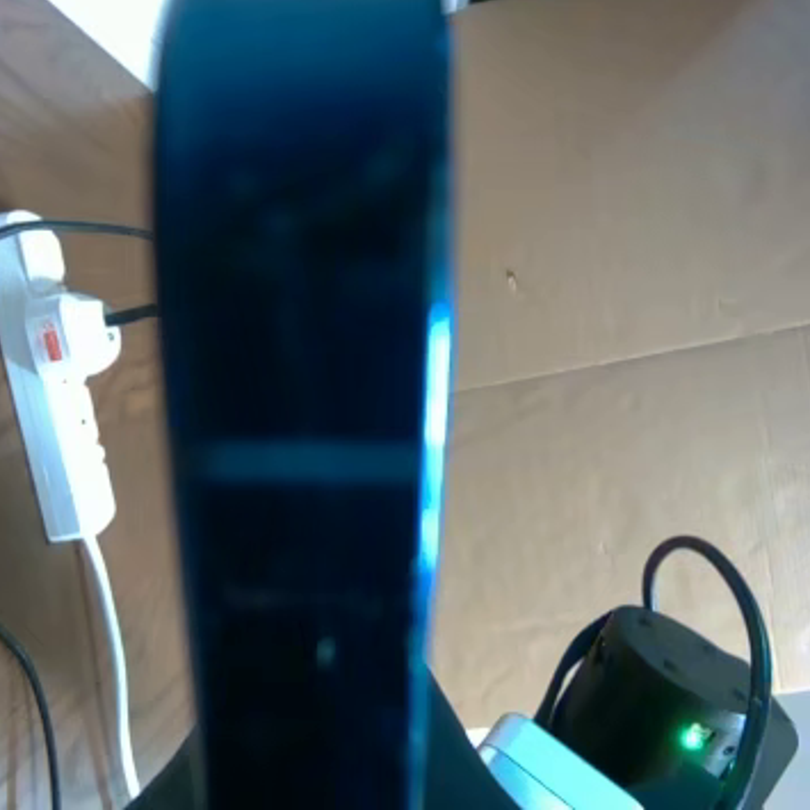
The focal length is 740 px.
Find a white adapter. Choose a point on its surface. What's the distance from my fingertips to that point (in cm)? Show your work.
Where the fingertips would meet: at (333, 662), depth ≈ 9.5 cm
White adapter: at (58, 341), depth ≈ 42.9 cm
Ahead = object depth − fingertip depth = 42.9 − 9.5 = 33.4 cm
Right of the fingertips ≈ -16.3 cm
Down from the fingertips ≈ -6.8 cm
Distance = √(ahead² + right² + down²) = √(33.4² + (-16.3)² + (-6.8)²) = 37.8 cm
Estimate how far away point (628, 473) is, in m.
0.840
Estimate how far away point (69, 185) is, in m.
0.594
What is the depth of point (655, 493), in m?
0.837
